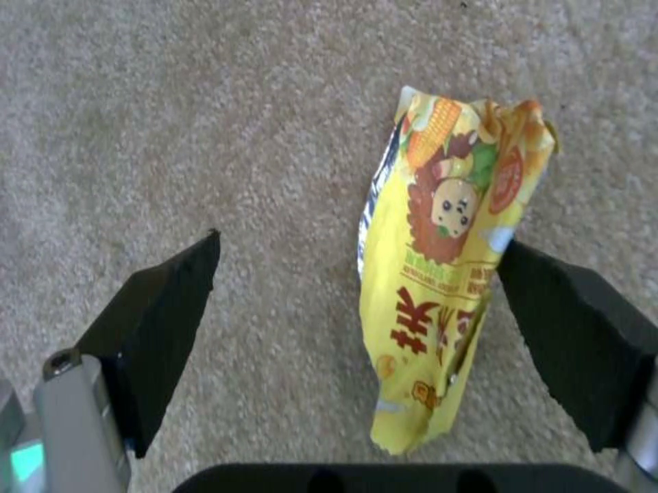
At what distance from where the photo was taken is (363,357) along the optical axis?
0.16 m

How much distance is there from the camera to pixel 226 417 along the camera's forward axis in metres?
0.17

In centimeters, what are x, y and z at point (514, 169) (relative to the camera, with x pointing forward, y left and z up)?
(10.7, -6.0, 1.9)

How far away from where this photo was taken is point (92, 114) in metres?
0.23

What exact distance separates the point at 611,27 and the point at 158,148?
243mm

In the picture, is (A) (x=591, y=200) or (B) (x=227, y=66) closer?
(A) (x=591, y=200)

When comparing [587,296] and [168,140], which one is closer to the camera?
[587,296]

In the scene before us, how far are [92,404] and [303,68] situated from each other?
164 millimetres

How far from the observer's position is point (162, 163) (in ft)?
0.66

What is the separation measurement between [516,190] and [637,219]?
79 millimetres

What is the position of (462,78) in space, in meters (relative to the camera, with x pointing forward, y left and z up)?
(0.166, -0.066, 0.063)

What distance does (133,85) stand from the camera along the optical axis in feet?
0.72

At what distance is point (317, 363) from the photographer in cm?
16.7

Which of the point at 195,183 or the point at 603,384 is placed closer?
the point at 603,384

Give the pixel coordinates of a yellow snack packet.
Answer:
(446, 274)

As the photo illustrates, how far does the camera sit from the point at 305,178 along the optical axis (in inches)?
7.04

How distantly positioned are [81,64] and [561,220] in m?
0.31

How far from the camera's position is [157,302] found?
84 mm
